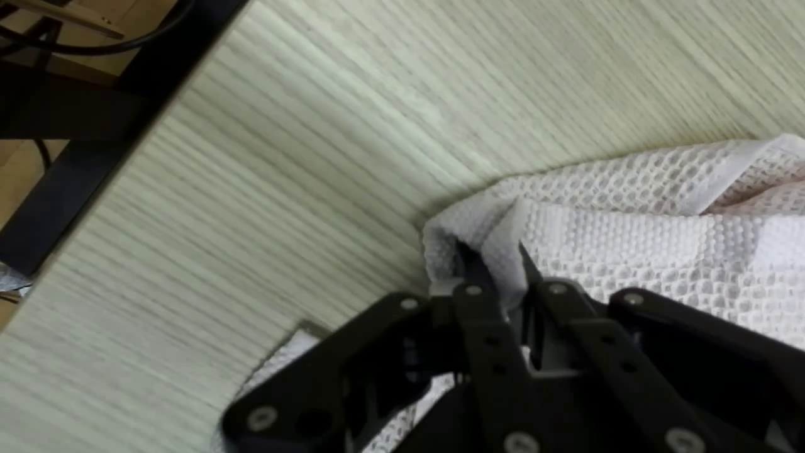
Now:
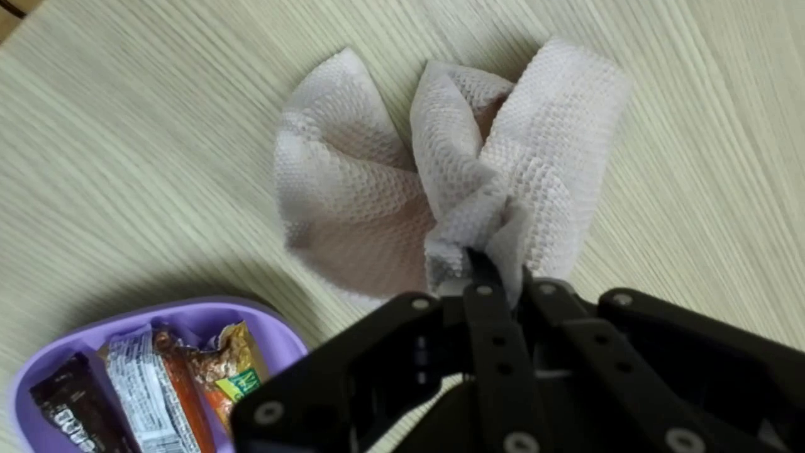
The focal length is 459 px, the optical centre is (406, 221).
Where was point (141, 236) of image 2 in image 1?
out of view
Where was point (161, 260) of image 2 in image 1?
out of view
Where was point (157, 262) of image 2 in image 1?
out of view
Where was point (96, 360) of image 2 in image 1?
out of view
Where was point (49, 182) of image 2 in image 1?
out of view
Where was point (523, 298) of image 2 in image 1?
on the gripper
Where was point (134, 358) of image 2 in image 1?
out of view
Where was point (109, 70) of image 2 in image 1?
out of view
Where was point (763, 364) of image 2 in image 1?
on the gripper
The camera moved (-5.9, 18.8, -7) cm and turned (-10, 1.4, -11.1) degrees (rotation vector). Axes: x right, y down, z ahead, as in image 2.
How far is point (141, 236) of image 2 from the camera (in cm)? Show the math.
Same point in image 1: out of view, so can't triangulate
Estimated depth ~ 28.3 cm
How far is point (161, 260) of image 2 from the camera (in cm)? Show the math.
Same point in image 1: out of view, so can't triangulate
Estimated depth ~ 29.1 cm
